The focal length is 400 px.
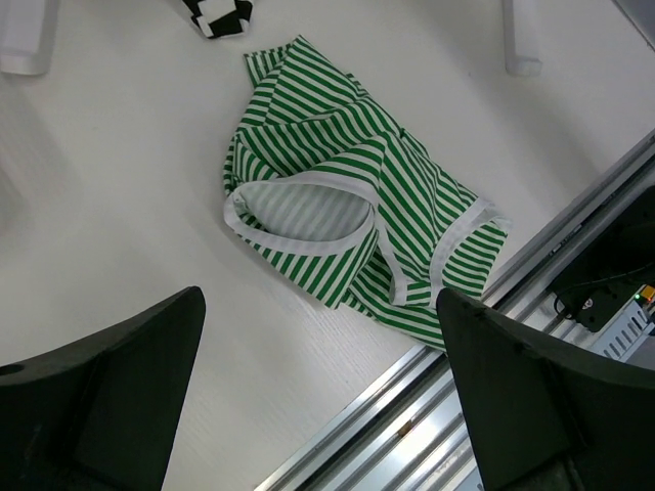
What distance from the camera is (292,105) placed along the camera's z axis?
1.272 feet

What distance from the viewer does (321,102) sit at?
1.296 ft

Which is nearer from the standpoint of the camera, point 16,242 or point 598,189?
point 16,242

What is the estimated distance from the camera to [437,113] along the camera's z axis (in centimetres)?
43.6

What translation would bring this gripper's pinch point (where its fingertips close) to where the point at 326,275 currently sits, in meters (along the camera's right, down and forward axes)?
(0.000, 0.002, 0.180)

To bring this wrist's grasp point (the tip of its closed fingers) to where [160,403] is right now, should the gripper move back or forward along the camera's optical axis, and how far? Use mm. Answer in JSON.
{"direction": "back", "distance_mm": 38}

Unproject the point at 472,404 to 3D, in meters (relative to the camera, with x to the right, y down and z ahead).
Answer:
(0.043, 0.047, 0.120)

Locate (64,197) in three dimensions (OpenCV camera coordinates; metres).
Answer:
(-0.237, -0.046, 0.355)

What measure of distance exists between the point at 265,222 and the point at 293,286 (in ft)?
0.254

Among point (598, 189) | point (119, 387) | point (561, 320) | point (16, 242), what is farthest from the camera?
point (598, 189)

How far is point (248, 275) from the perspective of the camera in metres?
0.373

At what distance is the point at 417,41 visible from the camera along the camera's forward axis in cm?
44.6

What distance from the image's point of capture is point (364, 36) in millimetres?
435

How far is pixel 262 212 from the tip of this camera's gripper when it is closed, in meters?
0.193

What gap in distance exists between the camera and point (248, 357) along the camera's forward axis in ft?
1.187

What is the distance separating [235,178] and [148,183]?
3.28 inches

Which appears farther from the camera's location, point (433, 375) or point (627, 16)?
point (627, 16)

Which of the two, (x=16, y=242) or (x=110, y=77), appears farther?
(x=110, y=77)

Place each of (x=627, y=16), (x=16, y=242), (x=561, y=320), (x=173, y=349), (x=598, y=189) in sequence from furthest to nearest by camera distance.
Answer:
1. (x=627, y=16)
2. (x=598, y=189)
3. (x=561, y=320)
4. (x=16, y=242)
5. (x=173, y=349)

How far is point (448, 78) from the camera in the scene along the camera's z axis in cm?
44.6

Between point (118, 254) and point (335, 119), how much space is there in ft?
0.761

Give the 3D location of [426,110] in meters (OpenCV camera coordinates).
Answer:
(0.106, -0.151, 0.434)

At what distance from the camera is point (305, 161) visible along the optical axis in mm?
367

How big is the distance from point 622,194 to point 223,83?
46.8 centimetres

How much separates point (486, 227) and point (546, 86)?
7.92 inches

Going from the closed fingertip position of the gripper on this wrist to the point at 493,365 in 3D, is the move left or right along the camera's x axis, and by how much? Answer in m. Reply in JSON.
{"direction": "right", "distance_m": 0.046}

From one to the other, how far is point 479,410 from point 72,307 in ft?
1.147
